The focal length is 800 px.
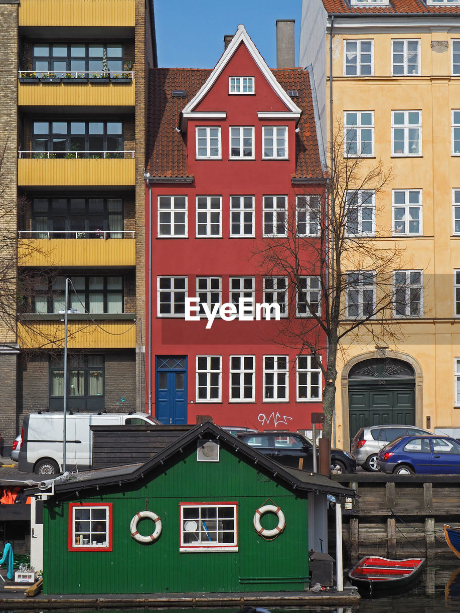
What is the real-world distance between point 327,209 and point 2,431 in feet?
58.1

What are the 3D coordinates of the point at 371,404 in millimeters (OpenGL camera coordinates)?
(6710, -4651, -37736)

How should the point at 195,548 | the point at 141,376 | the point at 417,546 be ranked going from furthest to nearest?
the point at 141,376, the point at 417,546, the point at 195,548

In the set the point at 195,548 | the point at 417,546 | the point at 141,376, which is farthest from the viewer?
the point at 141,376

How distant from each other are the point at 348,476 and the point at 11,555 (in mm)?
11356

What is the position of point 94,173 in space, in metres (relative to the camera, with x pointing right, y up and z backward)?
(-6.45, 6.32, -37.86)

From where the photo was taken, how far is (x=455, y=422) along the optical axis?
3734cm

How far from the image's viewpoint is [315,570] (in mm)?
21280

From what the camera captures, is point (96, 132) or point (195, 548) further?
point (96, 132)

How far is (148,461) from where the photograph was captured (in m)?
20.7

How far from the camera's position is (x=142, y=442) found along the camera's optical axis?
24.2 meters

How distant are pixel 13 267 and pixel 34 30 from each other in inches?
486

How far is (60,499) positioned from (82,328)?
56.0ft

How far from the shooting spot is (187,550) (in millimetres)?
20845

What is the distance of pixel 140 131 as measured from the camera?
38.4 meters

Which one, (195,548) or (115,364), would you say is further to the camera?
(115,364)

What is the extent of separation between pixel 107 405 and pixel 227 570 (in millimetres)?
18195

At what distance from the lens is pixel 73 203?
129 feet

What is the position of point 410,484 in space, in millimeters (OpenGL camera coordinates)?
(6330, -6251, -27873)

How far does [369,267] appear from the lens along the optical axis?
37.1 m

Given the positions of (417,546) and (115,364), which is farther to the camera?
(115,364)

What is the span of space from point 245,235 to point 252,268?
167 cm

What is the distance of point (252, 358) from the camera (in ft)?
123
